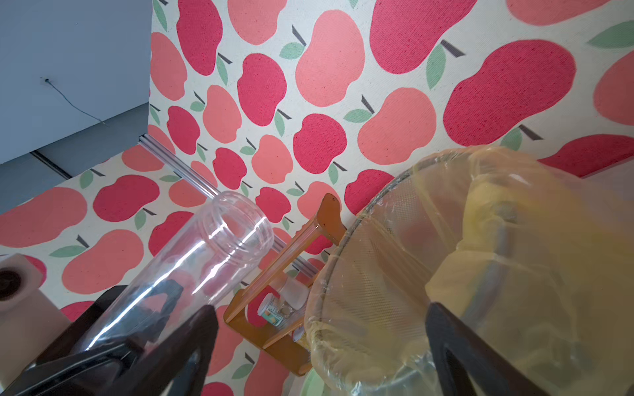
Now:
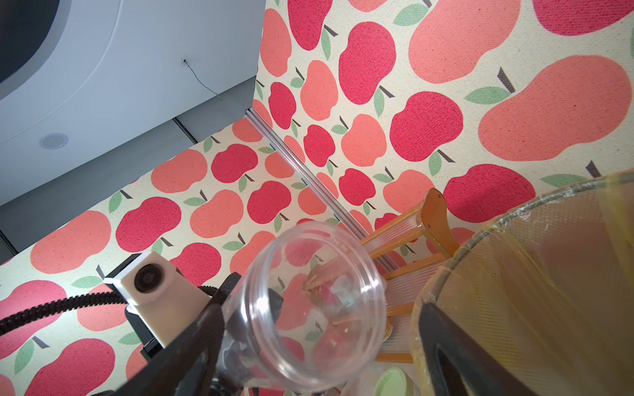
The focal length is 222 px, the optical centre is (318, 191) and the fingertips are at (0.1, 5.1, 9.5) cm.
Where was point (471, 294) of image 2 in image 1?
[354, 272]
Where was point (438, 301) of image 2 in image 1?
[328, 284]
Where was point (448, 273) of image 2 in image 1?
[336, 259]
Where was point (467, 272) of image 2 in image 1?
[349, 254]
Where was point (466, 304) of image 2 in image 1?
[351, 281]
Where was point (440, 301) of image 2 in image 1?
[330, 283]
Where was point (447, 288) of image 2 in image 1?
[335, 271]
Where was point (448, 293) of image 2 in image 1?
[336, 275]
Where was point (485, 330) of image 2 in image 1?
[370, 300]
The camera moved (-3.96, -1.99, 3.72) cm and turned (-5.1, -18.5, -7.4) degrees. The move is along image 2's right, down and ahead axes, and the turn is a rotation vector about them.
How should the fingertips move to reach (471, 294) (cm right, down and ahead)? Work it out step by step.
In image 1: (354, 272)
Lens distortion: small
Without the rotation = (354, 272) rotated by (5.1, 18.5, 7.4) degrees = (421, 266)
Disparity in x = 421 - 471 = -50 px
Pixels from centre = 421 - 318 = 103 px
Depth = (focal length * move right - pixels from centre * move ahead) / disparity = (222 * (-3.96) - 103 * 3.72) / (-50) = (-879.12 - 383.16) / (-50) = -1262.28 / (-50) = 25.2 cm
Right of the camera ~ 17.3 cm
Down from the camera ~ 11.0 cm
Offset = (right, down, depth) - fingertips = (17.3, 11.0, 25.2) - (0.1, 5.1, 9.5) = (17.2, 5.9, 15.7) cm
Is that point where the fingertips would close? no
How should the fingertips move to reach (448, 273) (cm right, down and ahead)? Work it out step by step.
In image 1: (336, 259)
Lens distortion: small
Without the rotation = (336, 259) rotated by (5.1, 18.5, 7.4) degrees = (403, 249)
Disparity in x = 403 - 448 = -45 px
Pixels from centre = 403 - 318 = 85 px
Depth = (focal length * move right - pixels from centre * move ahead) / disparity = (222 * (-3.96) - 85 * 3.72) / (-45) = (-879.12 - 316.2) / (-45) = -1195.32 / (-45) = 26.6 cm
Right of the camera ~ 15.6 cm
Down from the camera ~ 9.3 cm
Offset = (right, down, depth) - fingertips = (15.6, 9.3, 26.6) - (0.1, 5.1, 9.5) = (15.5, 4.2, 17.1) cm
Is that point where the fingertips would close? no
